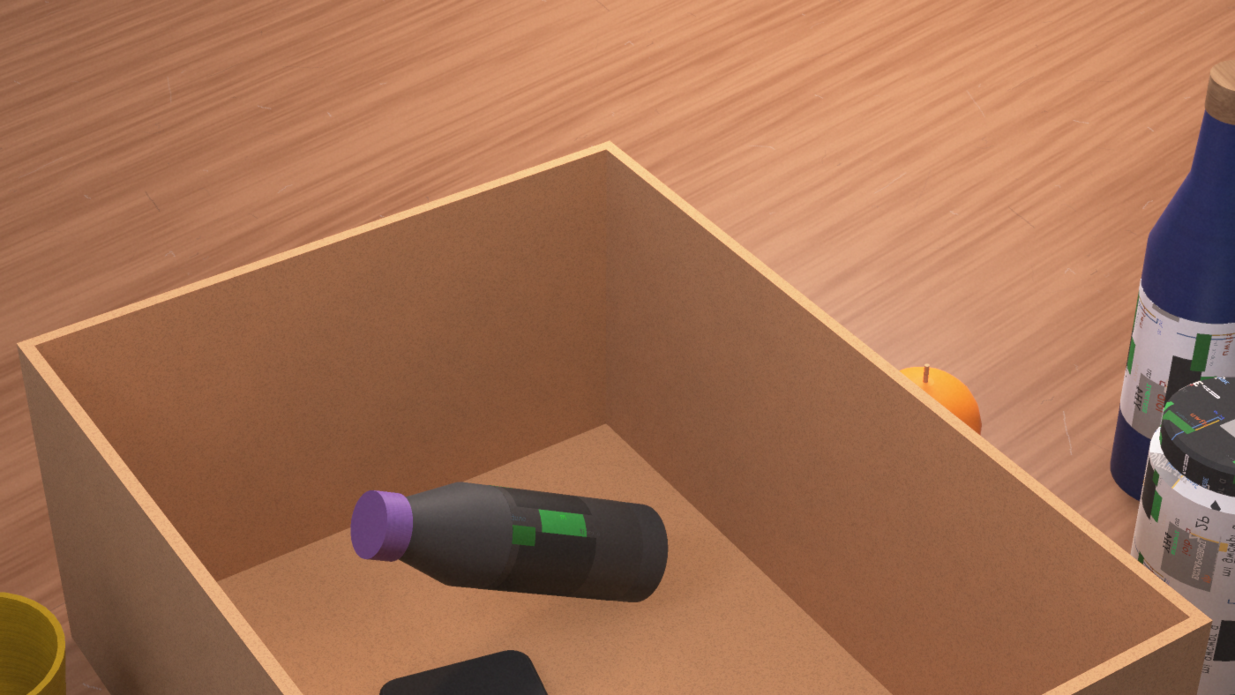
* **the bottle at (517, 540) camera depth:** 102.0 cm
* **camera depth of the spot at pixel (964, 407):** 114.1 cm
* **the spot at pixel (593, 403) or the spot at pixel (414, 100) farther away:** the spot at pixel (414, 100)
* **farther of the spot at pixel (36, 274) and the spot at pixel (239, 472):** the spot at pixel (36, 274)
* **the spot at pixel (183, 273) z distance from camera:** 131.6 cm
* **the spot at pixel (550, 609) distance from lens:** 108.8 cm
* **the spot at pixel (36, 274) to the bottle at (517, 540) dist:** 43.1 cm
